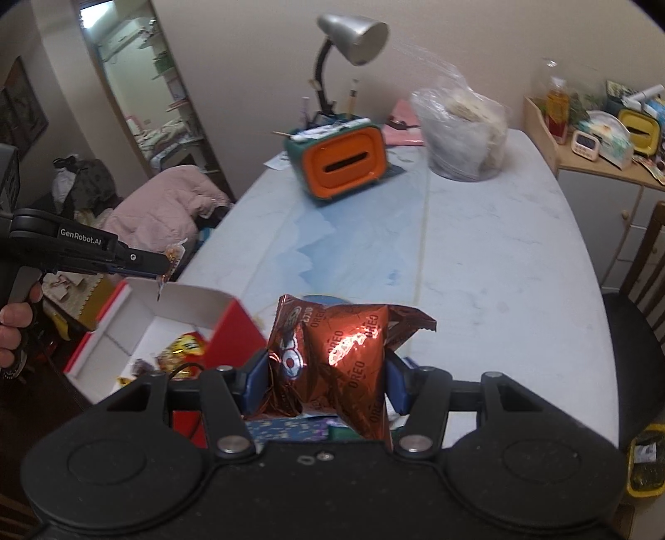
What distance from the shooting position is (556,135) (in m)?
0.574

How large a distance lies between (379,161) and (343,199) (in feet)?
0.376

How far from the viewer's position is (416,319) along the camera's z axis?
0.138m

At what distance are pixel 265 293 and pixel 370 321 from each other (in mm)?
409

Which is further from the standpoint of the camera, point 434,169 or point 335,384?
point 434,169

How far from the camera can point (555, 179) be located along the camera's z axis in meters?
0.563

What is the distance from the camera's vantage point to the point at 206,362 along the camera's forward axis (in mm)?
326

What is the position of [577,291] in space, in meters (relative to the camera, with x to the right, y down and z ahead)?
(0.384, 0.013, 0.359)

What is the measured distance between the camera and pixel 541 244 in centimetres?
43.6

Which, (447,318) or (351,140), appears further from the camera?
(351,140)

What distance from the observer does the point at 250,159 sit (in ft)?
4.051

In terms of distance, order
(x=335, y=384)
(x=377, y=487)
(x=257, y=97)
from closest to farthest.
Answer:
(x=377, y=487)
(x=335, y=384)
(x=257, y=97)

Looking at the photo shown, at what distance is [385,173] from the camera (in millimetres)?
687

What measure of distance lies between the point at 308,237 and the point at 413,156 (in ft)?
1.226

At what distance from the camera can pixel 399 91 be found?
0.843 m

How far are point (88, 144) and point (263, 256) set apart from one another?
5.972 ft

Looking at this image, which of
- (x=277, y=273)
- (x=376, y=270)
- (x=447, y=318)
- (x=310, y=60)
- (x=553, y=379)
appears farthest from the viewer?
(x=310, y=60)

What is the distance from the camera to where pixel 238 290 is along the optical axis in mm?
539

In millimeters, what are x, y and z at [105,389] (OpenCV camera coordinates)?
(-398, 192, 431)

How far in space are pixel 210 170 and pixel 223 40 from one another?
2.156 meters

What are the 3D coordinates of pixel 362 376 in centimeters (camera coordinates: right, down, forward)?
(1.4, 3.7, 11.8)

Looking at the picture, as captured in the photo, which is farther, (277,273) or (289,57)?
(289,57)

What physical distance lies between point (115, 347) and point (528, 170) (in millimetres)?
949
